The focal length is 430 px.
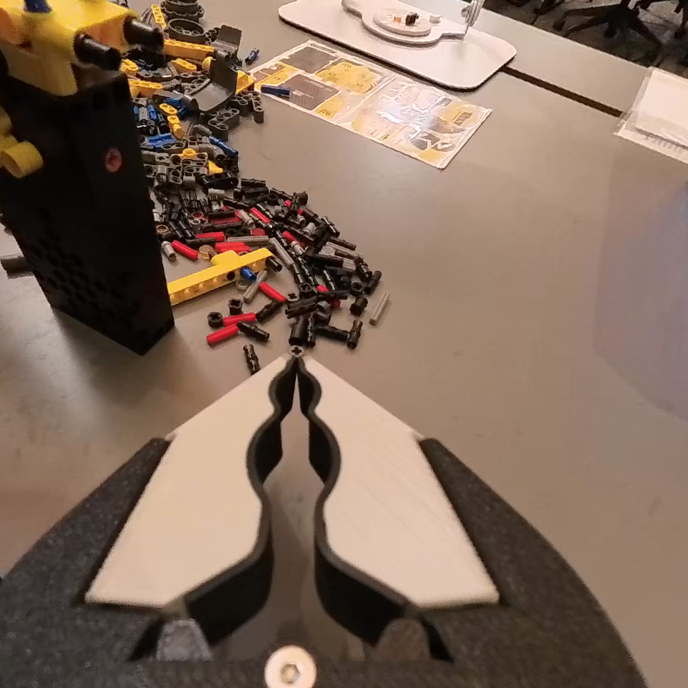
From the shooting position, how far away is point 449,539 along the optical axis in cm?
7.2

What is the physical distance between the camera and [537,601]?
63 millimetres

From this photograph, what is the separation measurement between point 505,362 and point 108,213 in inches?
7.51

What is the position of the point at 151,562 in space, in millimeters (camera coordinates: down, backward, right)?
(36, -62, -31)

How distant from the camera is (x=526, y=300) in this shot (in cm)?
26.8

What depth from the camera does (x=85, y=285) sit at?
168mm

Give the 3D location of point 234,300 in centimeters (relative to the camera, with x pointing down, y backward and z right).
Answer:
(-2.0, -21.3, -5.5)

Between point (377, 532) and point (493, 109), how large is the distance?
1.483ft

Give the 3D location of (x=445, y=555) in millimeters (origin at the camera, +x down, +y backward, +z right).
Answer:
(36, -69, 17)

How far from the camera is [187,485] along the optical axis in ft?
0.257

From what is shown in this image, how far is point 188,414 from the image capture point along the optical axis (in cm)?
17.5

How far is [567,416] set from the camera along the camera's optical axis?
0.709ft

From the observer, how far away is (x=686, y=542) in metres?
0.183

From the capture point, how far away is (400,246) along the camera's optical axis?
0.279 meters
